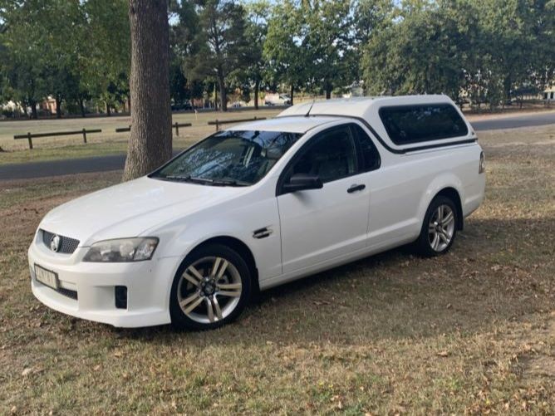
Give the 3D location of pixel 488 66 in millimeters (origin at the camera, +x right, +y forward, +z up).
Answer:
(17588, 45250, 11748)

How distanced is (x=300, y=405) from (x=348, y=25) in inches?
2526

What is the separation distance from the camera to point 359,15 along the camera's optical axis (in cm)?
6200

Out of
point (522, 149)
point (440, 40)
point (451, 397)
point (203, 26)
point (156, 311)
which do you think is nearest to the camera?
point (451, 397)

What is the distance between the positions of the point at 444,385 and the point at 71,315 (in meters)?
2.74

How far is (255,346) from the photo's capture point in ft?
13.3

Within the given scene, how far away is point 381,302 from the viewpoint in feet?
16.0

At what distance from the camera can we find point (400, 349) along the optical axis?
392 centimetres

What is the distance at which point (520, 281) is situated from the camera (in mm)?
5363

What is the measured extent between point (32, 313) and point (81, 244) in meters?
1.25

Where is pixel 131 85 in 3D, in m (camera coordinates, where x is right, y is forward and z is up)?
(-2.15, 8.04, 1.82)

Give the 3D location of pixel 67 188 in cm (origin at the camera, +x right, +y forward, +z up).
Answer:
(-455, 1179, 41)

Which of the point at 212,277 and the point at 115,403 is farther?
the point at 212,277

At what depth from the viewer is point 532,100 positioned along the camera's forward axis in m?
52.7

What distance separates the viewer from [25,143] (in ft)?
91.0

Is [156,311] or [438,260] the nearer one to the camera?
[156,311]

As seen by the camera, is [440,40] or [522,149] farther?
[440,40]

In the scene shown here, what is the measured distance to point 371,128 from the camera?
221 inches

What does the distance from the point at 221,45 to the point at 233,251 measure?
2655 inches

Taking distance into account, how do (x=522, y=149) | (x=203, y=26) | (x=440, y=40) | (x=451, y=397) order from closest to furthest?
(x=451, y=397) → (x=522, y=149) → (x=440, y=40) → (x=203, y=26)

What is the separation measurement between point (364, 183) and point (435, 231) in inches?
55.7

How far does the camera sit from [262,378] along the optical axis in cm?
357

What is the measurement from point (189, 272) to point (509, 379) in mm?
2350
